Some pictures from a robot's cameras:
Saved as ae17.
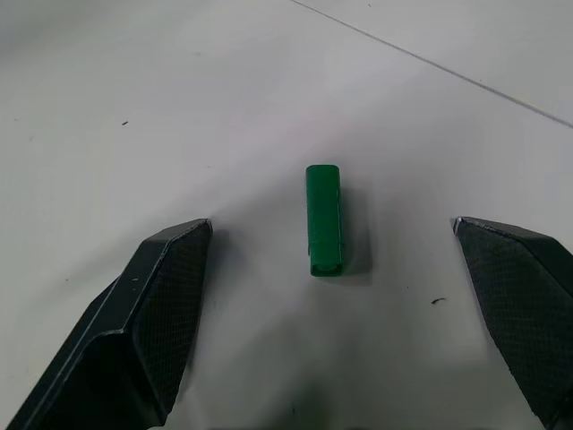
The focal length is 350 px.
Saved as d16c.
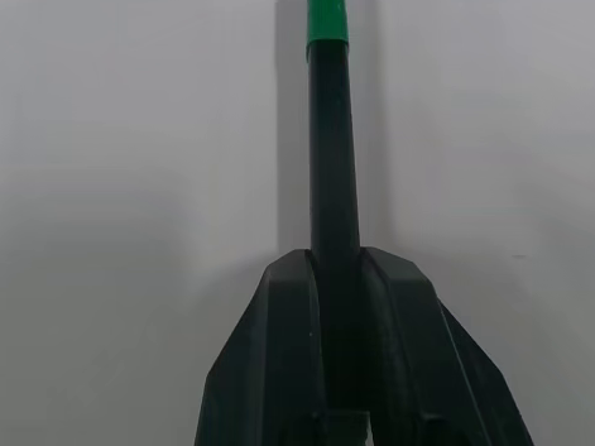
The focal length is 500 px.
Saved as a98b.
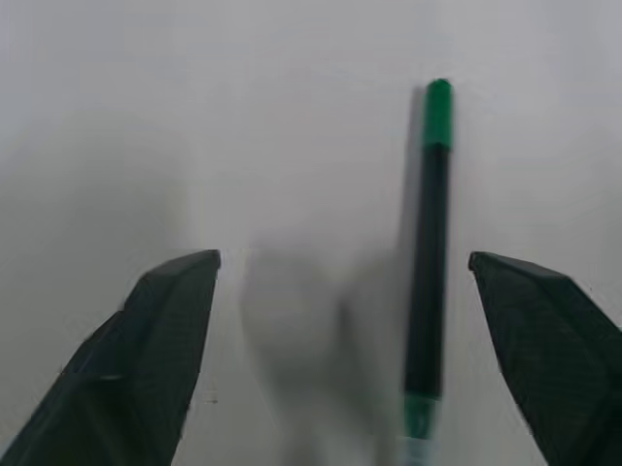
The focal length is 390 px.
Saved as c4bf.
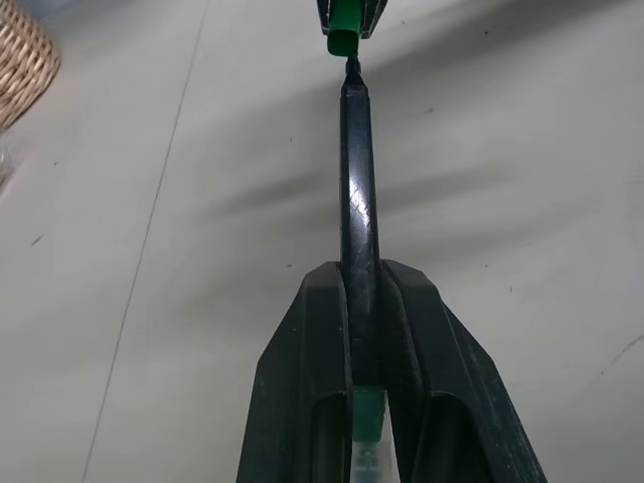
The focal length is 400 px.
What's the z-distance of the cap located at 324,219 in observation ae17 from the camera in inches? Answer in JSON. {"result_in": 3.8}
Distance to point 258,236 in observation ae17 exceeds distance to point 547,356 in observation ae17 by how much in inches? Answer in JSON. {"result_in": 1.7}
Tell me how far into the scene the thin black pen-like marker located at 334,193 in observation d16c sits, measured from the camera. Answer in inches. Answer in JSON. {"result_in": 3.7}
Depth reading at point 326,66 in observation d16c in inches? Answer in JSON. {"result_in": 4.1}
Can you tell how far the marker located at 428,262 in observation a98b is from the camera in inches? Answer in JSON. {"result_in": 4.7}
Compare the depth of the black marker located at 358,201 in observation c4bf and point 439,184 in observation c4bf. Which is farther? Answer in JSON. {"result": "point 439,184 in observation c4bf"}
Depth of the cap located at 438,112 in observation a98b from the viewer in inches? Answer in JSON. {"result_in": 5.4}
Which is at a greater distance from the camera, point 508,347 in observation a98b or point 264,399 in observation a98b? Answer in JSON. {"result": "point 264,399 in observation a98b"}
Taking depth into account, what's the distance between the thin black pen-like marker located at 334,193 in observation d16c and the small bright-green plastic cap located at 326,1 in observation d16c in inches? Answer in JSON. {"result_in": 1.8}
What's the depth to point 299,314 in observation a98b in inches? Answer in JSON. {"result_in": 4.5}
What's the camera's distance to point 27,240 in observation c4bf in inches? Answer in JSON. {"result_in": 12.6}
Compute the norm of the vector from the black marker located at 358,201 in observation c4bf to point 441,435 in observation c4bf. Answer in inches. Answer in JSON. {"result_in": 2.2}
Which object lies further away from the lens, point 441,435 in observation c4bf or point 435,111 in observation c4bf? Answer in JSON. {"result": "point 435,111 in observation c4bf"}
